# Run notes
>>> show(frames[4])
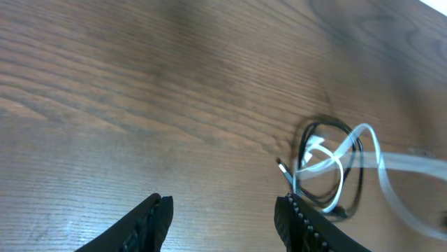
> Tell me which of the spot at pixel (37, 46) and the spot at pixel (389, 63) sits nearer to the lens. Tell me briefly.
I'd say the spot at pixel (37, 46).
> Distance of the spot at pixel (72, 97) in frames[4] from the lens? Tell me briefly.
Approximately 228 millimetres.
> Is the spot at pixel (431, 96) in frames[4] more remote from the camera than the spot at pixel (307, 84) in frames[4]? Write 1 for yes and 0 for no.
1
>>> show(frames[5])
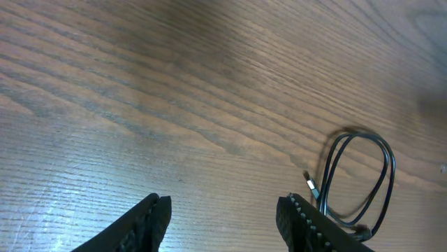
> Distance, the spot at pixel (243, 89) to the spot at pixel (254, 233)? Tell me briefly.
I'd say 157 millimetres.
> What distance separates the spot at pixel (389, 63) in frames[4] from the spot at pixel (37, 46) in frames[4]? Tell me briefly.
About 523 millimetres apart.
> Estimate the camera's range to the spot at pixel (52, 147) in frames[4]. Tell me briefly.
About 219 millimetres.
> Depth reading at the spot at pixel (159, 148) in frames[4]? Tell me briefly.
Roughly 256 millimetres.
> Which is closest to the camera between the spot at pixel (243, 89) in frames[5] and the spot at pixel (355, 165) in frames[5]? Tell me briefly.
The spot at pixel (243, 89) in frames[5] sits closer.
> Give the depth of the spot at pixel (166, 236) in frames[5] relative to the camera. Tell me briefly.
Roughly 211 millimetres.
